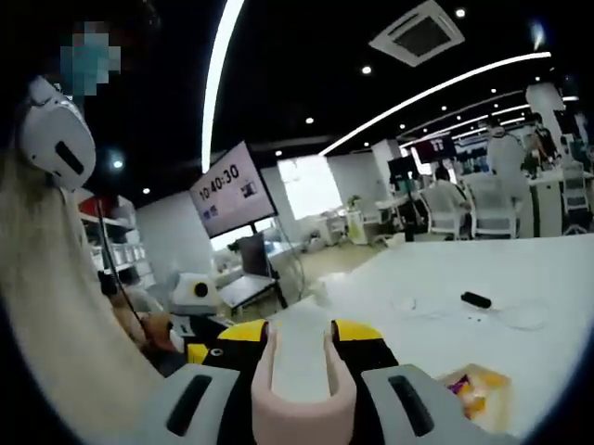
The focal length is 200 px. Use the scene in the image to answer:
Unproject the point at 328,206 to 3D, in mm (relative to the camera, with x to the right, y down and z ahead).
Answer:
(792, -671, 5572)

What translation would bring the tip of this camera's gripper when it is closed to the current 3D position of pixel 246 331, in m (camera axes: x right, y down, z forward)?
(-0.038, -0.005, -0.042)

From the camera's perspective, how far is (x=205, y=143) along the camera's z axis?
2.50 m

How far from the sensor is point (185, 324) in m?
0.21

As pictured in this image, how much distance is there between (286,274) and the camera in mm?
2485

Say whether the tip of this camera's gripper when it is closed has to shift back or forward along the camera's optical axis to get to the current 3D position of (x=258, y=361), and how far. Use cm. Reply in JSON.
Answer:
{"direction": "back", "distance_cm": 6.4}

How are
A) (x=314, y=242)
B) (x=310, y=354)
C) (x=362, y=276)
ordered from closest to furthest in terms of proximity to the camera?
(x=310, y=354)
(x=362, y=276)
(x=314, y=242)

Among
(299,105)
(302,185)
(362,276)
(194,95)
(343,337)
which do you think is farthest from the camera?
(302,185)

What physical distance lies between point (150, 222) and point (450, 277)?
504.6 centimetres

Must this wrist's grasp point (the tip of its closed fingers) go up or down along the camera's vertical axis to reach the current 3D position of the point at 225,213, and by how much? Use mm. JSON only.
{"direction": "up", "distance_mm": 139}

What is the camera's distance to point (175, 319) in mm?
215

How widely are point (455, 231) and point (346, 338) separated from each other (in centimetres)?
210.5

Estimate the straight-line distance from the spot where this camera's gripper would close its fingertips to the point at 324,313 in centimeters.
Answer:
64.4

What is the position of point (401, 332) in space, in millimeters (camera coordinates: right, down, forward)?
(282, 287, 443)

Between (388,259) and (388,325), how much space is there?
0.57 meters

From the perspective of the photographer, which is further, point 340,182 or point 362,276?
point 340,182

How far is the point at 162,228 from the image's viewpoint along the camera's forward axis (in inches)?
145.56

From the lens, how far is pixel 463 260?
0.62m

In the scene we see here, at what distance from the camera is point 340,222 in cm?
482.4

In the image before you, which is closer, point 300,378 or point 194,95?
point 300,378

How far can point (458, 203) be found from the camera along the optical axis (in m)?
1.49

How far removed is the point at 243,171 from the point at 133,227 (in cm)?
308.2

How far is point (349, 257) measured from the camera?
374.8 cm

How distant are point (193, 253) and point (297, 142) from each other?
3.55m

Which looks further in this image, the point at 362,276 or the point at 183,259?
the point at 183,259

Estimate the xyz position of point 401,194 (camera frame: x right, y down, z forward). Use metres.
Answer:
(2.198, -0.774, 3.841)

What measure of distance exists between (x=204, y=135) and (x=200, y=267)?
2.88m
